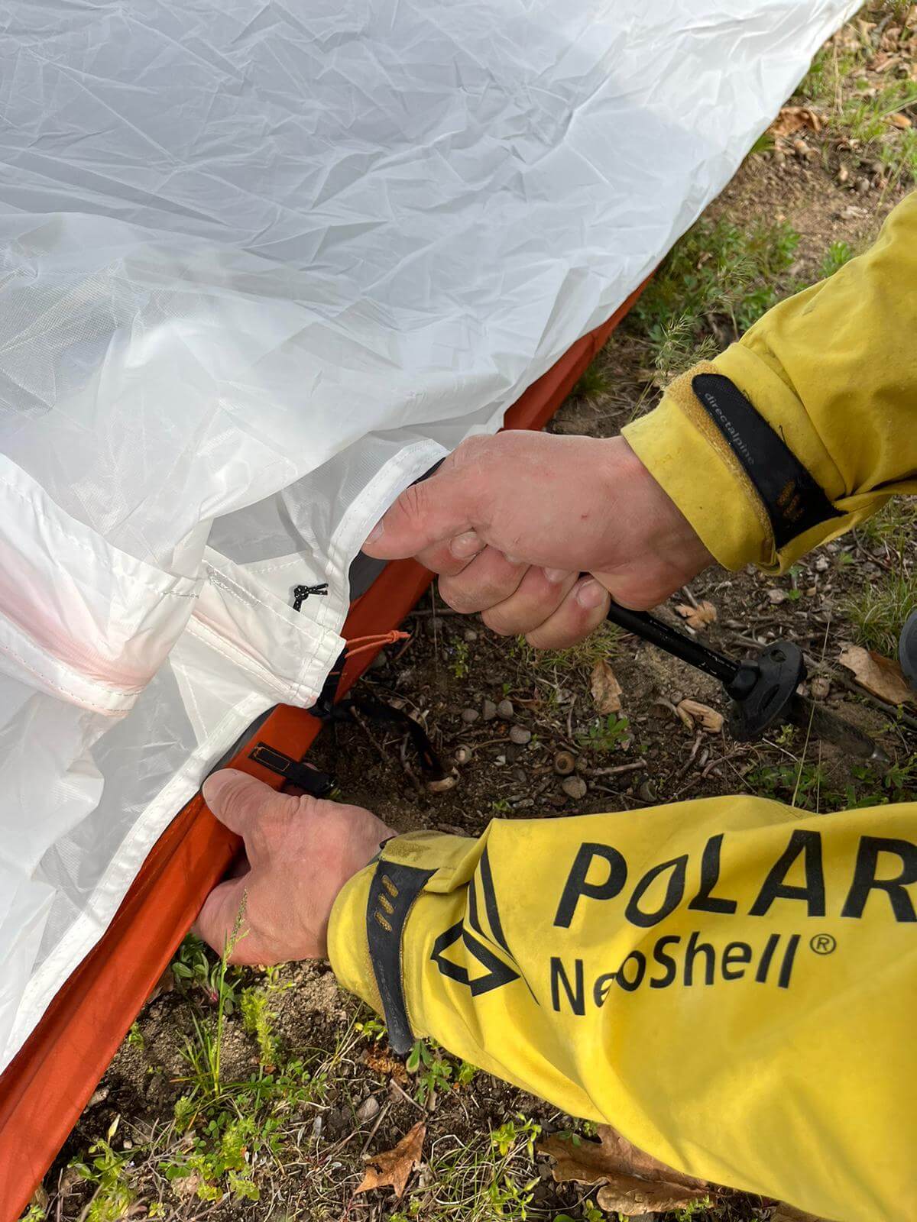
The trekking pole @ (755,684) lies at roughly 53.0 cm from the camera.
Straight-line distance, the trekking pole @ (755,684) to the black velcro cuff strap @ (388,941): 19.4 cm.
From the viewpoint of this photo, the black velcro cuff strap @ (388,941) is 45.5 cm away.
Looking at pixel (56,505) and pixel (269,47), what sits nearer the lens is pixel (56,505).
